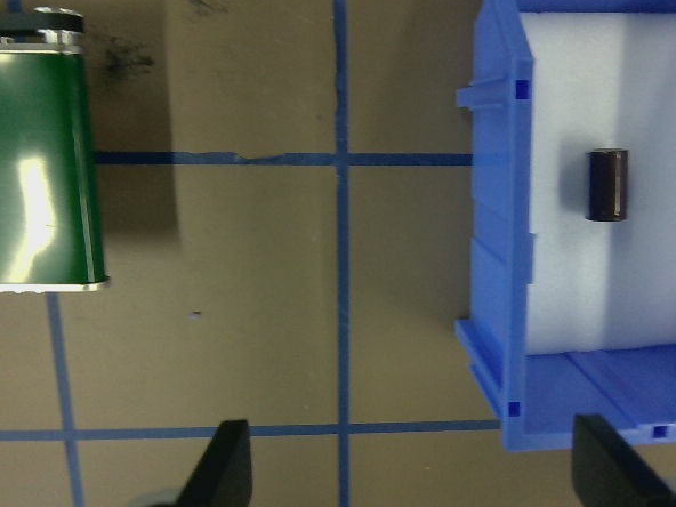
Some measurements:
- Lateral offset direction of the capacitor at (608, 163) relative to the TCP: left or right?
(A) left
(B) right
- (B) right
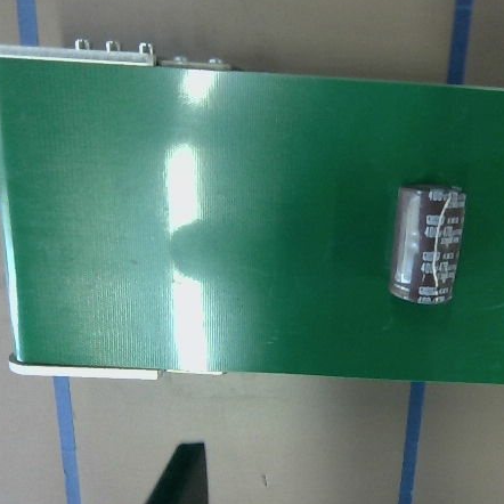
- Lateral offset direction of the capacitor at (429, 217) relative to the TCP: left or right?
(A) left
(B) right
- (B) right
